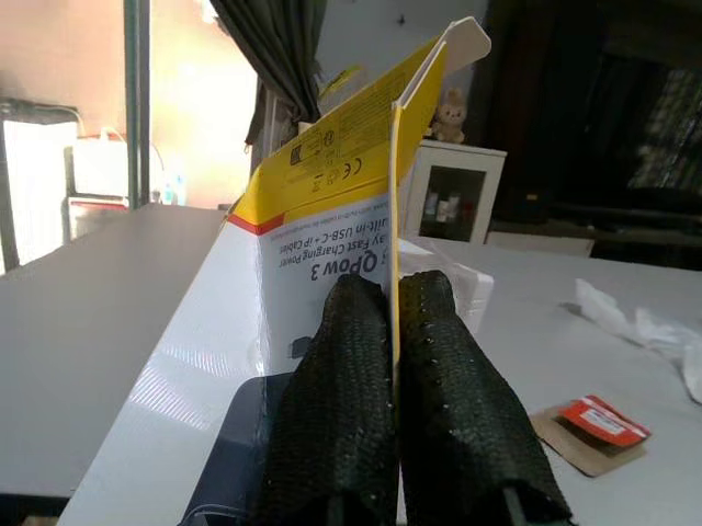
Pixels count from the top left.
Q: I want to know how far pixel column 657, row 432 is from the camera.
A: 39.2 centimetres, roughly.
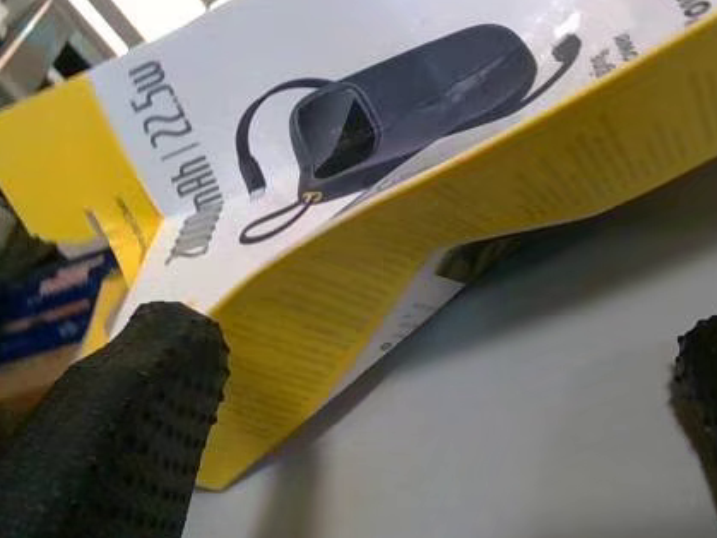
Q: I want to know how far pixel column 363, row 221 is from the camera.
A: 10.8 centimetres, roughly.
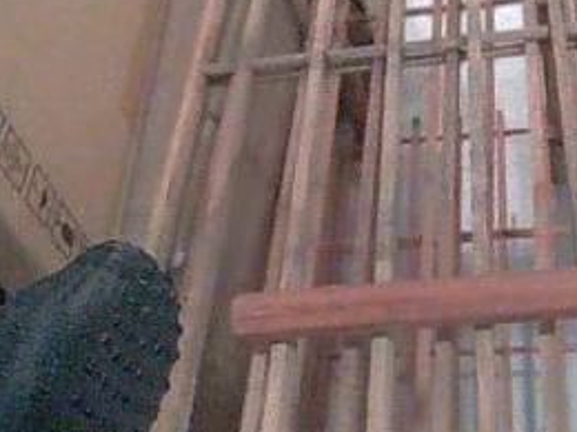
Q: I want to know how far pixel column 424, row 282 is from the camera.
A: 38.2 centimetres, roughly.
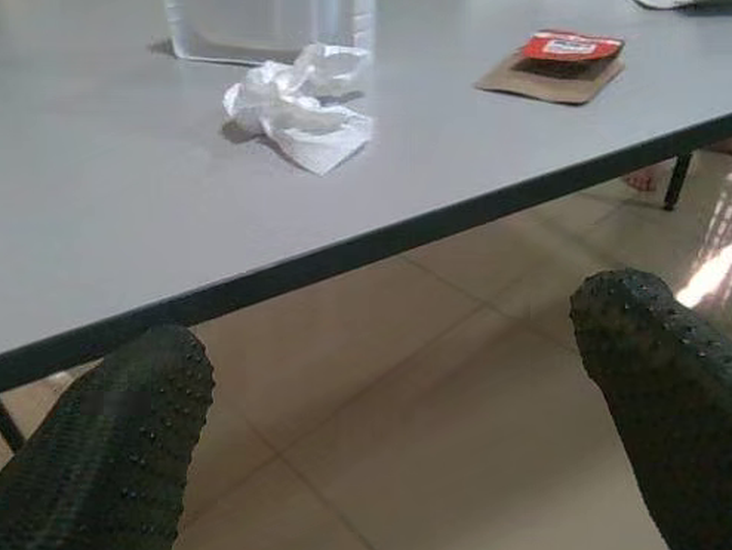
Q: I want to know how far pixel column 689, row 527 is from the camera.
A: 7.3 centimetres, roughly.
